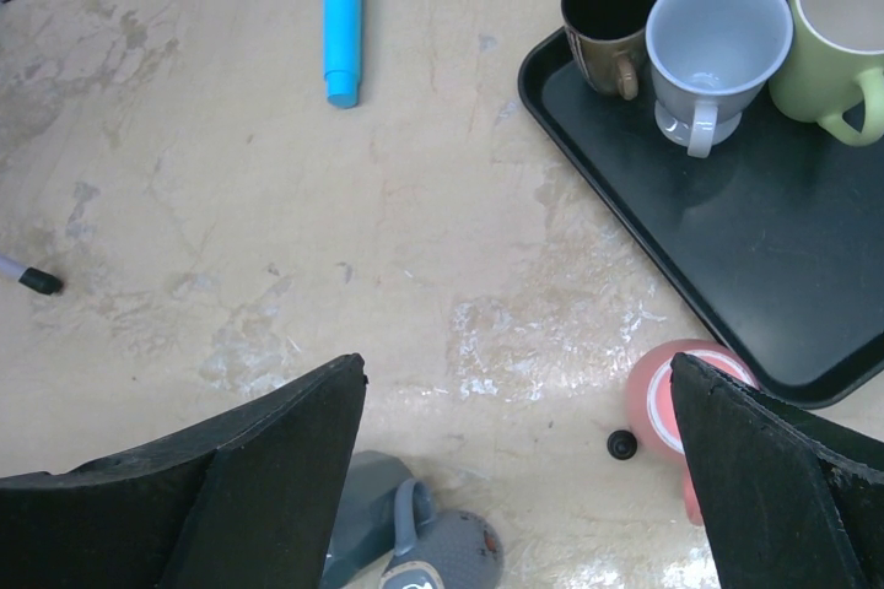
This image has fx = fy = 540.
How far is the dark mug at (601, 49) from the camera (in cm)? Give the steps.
Real size ≈ 5.1 cm
Edges: (571, 49), (645, 49)
Apparent size = 645 - 571 = 74 px
Distance from the camera = focal length × real size / apparent size = 540 × 5.1 / 74 = 37.2 cm
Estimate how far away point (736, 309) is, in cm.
38.4
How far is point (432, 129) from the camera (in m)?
0.457
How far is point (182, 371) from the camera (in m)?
0.460
